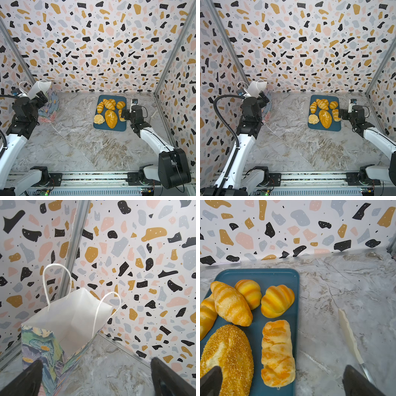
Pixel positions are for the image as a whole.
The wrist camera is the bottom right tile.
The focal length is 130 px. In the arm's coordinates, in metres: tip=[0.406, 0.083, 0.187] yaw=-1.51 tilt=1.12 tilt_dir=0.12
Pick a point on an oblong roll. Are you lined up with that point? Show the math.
Oblong roll: pixel (278, 354)
Where the gripper would land if lowered vertically: (293, 389)
Offset right in the image ≈ -0.021 m
Offset up in the image ≈ 0.045 m
Image right, in the arm's axes = (cos(yaw), sin(yaw)) = (cos(-1.51), sin(-1.51)) = (0.061, -0.998)
Image up, in the arm's axes = (-sin(yaw), cos(yaw)) = (0.998, 0.061)
Move = offset right × image right + offset up × image up = -0.021 × (0.061, -0.998) + 0.045 × (0.998, 0.061) = (0.044, 0.024) m
Target = tip + move = (0.406, 0.083) + (0.044, 0.024) = (0.450, 0.107) m
Distance to move = √(0.044² + 0.024²) = 0.050 m
Lined up (within 0.02 m)? 0.050 ≥ 0.02, so no
